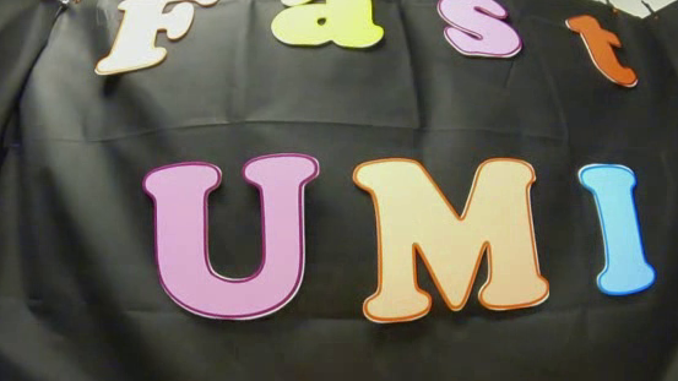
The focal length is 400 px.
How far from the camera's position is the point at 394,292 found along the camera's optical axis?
57.1 centimetres

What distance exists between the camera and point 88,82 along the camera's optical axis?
652 millimetres

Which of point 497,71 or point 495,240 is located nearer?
point 495,240

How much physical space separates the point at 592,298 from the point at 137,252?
0.793 metres

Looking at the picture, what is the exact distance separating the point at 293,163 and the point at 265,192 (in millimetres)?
69

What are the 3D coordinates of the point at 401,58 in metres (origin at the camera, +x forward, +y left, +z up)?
(0.684, -0.121, 0.279)

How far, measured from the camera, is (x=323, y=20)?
2.317 feet

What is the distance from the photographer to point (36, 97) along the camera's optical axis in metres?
0.642

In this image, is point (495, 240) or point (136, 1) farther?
point (136, 1)

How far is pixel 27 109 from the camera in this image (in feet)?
2.076

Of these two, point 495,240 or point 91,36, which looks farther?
point 91,36

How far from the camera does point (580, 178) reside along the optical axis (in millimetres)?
636

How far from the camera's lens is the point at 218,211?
0.590 metres

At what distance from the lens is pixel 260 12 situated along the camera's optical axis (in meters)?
0.702

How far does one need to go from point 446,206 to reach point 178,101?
495 mm

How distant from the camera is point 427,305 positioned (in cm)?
57.0

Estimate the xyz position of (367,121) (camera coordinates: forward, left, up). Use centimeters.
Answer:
(64.3, -4.9, 13.0)

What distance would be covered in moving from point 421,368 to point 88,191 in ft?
2.168

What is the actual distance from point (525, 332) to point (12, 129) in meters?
1.088

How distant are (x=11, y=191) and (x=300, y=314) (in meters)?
0.631

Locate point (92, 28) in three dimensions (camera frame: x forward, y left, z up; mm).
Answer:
(701, 522, 457)
